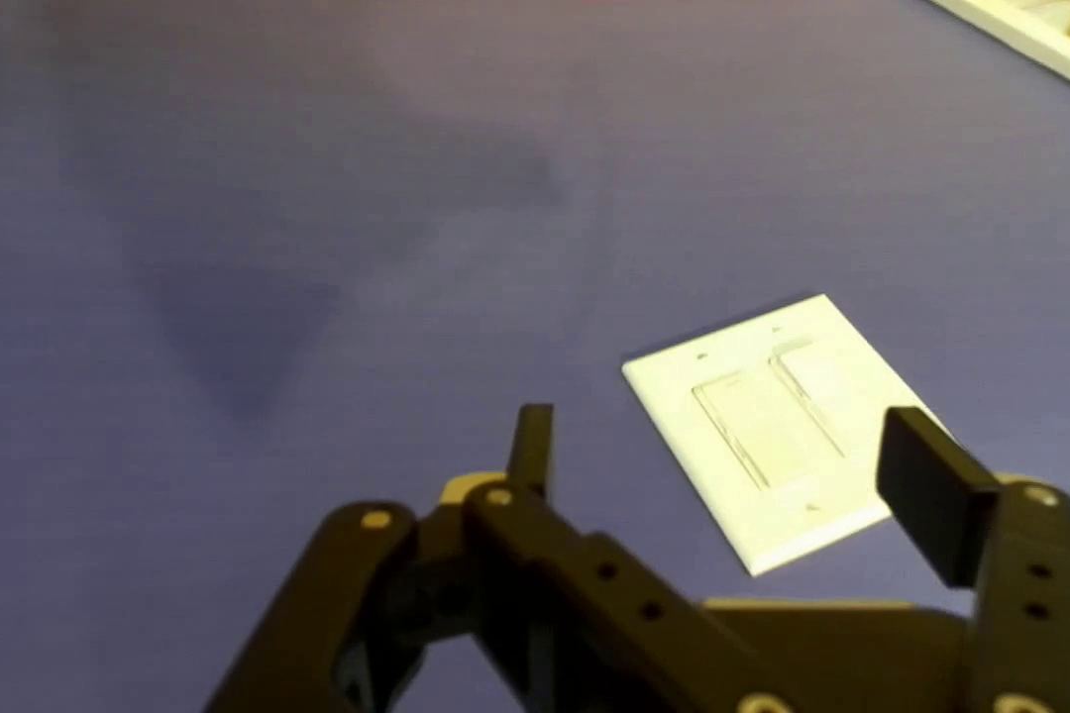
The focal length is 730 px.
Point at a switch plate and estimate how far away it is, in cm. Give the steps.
Pixel: (780, 421)
Opposite edges: (733, 324), (864, 529)
Apparent span = sqrt((864 - 733)**2 + (529 - 324)**2) = 243 px
Physical span ~ 12.3 cm
Distance = focal length * physical span / apparent span = 730 * 12.3 / 243 = 37.0 cm
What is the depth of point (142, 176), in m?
0.46
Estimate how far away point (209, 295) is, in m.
0.40
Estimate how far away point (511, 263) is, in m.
0.42
